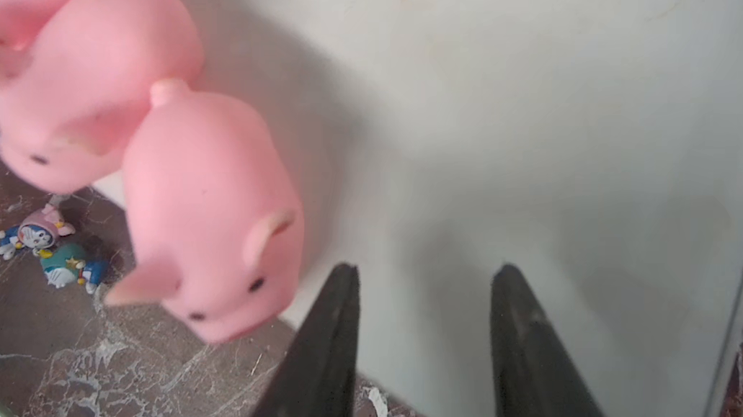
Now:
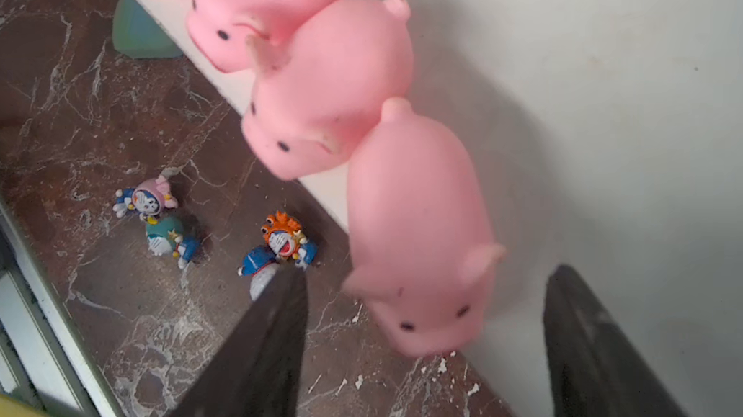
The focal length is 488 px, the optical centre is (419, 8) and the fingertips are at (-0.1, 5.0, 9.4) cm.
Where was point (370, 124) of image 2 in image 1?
[141, 113]
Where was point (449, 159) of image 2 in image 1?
[232, 131]
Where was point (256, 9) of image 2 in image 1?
out of view
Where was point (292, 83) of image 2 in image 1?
[36, 88]
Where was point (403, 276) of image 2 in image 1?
[182, 267]
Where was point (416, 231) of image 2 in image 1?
[195, 216]
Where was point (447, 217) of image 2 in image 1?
[229, 193]
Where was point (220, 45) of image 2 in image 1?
out of view
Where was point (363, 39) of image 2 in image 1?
[118, 23]
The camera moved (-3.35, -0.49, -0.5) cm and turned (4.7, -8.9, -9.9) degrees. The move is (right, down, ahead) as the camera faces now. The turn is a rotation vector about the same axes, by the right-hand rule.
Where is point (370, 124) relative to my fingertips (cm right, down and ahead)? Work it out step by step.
Match in image 1: (141, 113)
Lens distortion: small
Corrected for the turn = (141, 113) rotated by (-4.7, 8.9, 9.9) degrees = (214, 105)
Parallax in x = 214 - 370 = -156 px
Pixels from centre = 214 - 419 = -205 px
Depth = (focal length * move right - pixels from centre * move ahead) / parallax = (488 * (-3.35) - (-205) * (-0.5)) / (-156) = (-1634.8 - 102.5) / (-156) = -1737.3 / (-156) = 11.1 cm
Right of the camera = (x - centre x) * depth / focal length = (370 - 419) * 11.1 / 488 = -1.1 cm
Down from the camera = (y - centre y) * depth / focal length = (124 - 8) * 11.1 / 488 = 2.6 cm
From the fingertips = (right, down, depth) - fingertips = (-1.1, 2.6, 11.1) - (-0.1, 5.0, 9.4) = (-1.0, -2.4, 1.7) cm
Is that point where the fingertips would close? no
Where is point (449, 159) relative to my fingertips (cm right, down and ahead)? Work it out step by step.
Match in image 1: (232, 131)
Lens distortion: small
Corrected for the turn = (232, 131) rotated by (-4.7, 8.9, 9.9) degrees = (291, 140)
Parallax in x = 291 - 449 = -158 px
Pixels from centre = 291 - 419 = -128 px
Depth = (focal length * move right - pixels from centre * move ahead) / parallax = (488 * (-3.35) - (-128) * (-0.5)) / (-158) = (-1634.8 - 64) / (-158) = -1698.8 / (-158) = 10.8 cm
Right of the camera ~ 0.7 cm
Down from the camera ~ 3.1 cm
From the fingertips = (right, down, depth) - fingertips = (0.7, 3.1, 10.8) - (-0.1, 5.0, 9.4) = (0.8, -1.9, 1.4) cm
Is that point where the fingertips would close? no
